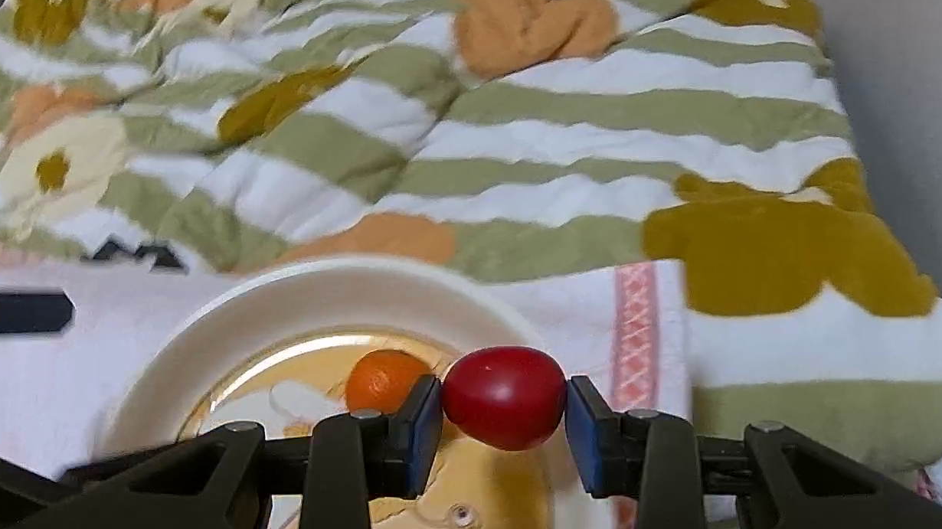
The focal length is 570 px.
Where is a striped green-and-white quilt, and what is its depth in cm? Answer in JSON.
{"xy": [298, 99], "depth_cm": 64.5}
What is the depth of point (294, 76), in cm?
71.5
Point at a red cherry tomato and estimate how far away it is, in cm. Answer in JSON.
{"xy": [502, 396], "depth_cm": 13.2}
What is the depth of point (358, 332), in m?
0.238
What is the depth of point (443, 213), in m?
0.517
